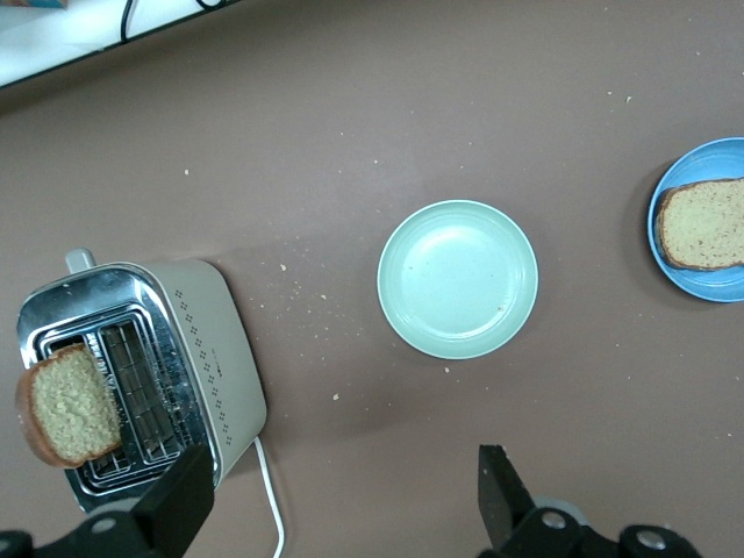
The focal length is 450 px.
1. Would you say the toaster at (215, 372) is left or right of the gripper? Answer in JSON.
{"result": "left"}
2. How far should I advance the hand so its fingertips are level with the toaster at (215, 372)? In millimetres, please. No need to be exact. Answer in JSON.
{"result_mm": 299}
